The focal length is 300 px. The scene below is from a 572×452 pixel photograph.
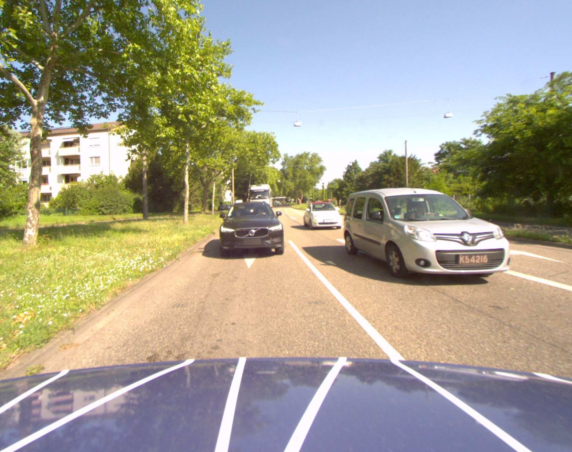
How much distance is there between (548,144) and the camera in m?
20.0

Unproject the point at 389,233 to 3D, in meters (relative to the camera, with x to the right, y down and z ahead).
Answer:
(2.02, 0.14, 6.34)

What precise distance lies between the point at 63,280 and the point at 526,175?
25518 mm

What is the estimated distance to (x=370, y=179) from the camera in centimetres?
6208

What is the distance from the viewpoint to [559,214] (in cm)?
2232

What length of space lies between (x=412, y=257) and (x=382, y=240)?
802 mm

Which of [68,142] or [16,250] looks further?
[68,142]

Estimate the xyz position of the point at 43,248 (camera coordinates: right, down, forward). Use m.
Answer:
(-8.01, 0.76, 8.74)

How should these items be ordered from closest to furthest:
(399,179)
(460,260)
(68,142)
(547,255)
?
(460,260)
(547,255)
(68,142)
(399,179)

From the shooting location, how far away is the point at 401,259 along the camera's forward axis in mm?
5933

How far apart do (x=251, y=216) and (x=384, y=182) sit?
4629 cm

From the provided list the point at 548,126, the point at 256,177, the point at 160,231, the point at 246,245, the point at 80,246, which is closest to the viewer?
the point at 246,245

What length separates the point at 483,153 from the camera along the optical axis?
23056 millimetres

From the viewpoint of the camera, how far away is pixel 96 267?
6.59m

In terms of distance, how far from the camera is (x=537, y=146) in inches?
814

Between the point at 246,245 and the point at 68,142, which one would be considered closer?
the point at 246,245

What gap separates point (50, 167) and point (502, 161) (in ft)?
177

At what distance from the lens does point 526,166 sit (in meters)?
21.0

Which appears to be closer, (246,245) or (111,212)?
(246,245)

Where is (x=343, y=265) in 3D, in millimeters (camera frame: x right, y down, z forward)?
(1397, 999, 8011)

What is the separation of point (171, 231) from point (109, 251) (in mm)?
6428

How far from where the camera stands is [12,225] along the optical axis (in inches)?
737

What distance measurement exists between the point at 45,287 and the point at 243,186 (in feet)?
170
